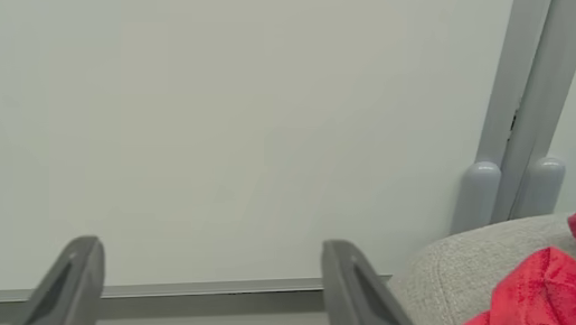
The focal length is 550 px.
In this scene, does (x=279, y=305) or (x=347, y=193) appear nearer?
(x=347, y=193)

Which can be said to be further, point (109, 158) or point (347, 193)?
point (347, 193)

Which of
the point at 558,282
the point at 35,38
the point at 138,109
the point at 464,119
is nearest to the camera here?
the point at 558,282

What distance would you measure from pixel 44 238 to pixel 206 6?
33.1 centimetres

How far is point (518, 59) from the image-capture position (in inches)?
23.13

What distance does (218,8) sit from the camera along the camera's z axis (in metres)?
0.52

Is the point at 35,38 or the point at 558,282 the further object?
the point at 35,38

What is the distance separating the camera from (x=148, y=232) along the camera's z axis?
62.8cm

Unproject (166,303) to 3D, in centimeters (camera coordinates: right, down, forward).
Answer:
(-17.0, 19.8, 74.5)

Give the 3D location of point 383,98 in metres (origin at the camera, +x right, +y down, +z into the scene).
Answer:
(0.094, -0.064, 0.585)

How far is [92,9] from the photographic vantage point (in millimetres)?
498

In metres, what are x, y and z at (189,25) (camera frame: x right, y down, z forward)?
(-0.093, -0.129, 0.520)

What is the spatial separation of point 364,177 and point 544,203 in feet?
0.66

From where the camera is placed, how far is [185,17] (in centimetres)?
51.5

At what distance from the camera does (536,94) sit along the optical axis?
0.61 meters

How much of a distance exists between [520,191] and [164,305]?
46.3 cm

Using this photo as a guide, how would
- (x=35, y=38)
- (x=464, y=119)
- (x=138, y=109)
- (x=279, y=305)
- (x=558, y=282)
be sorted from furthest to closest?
(x=279, y=305), (x=464, y=119), (x=138, y=109), (x=35, y=38), (x=558, y=282)

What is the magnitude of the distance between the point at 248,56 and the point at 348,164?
16.4 cm

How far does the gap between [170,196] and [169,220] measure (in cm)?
3.3

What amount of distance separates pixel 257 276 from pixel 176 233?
0.393 ft

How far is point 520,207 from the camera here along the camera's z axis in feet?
2.17

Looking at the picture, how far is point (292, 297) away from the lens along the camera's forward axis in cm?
76.4

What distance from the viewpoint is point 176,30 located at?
52.0 centimetres
